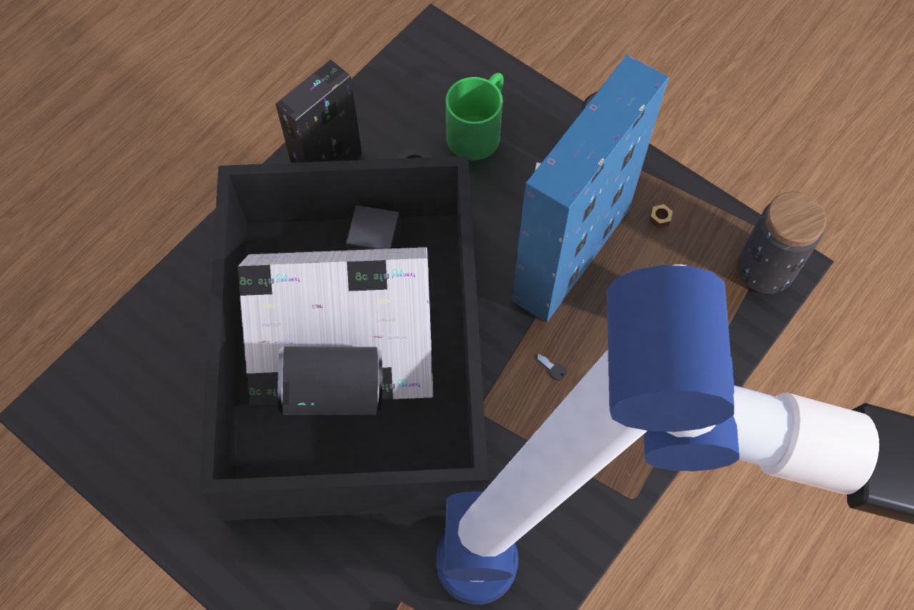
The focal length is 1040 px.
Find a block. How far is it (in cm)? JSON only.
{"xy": [373, 229], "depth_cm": 127.5}
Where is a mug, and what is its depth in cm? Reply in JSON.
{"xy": [474, 107], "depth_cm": 139.7}
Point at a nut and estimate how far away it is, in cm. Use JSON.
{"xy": [663, 211], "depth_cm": 134.6}
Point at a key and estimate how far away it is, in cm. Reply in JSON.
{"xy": [553, 368], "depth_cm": 125.6}
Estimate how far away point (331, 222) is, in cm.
134.3
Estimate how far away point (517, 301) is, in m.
1.289
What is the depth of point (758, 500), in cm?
204.6
